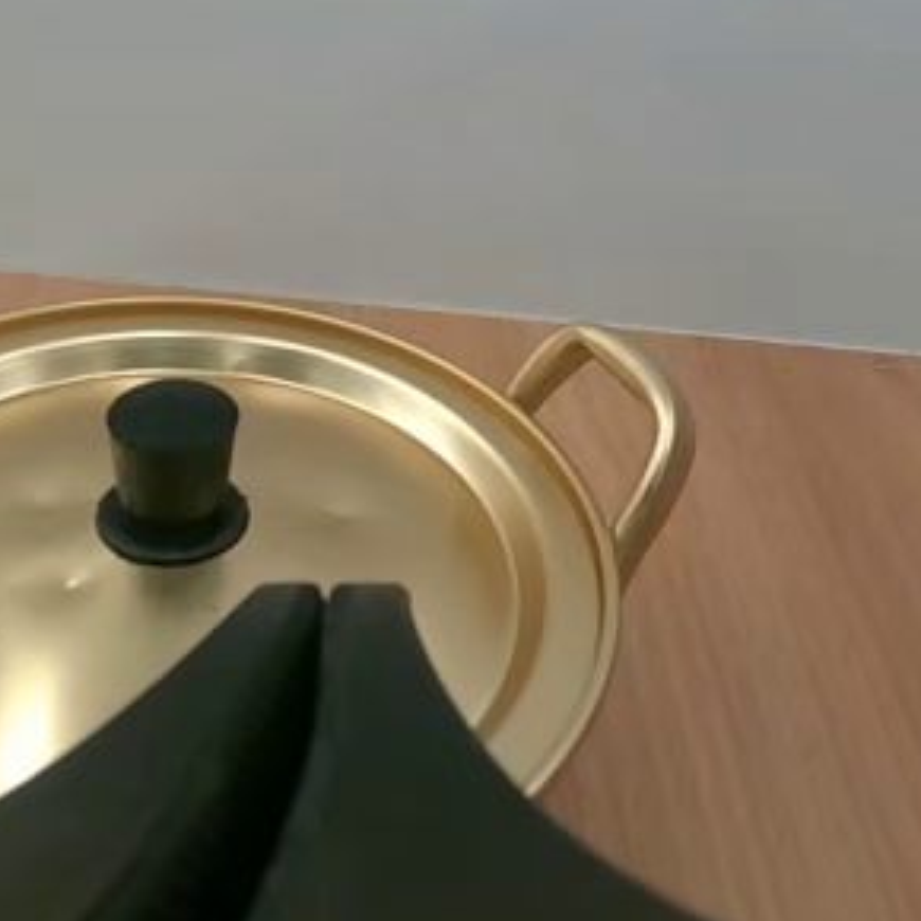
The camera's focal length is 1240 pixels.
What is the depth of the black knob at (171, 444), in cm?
21.6
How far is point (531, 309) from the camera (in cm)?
45.0
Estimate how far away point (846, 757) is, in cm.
29.2
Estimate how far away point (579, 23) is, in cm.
39.2
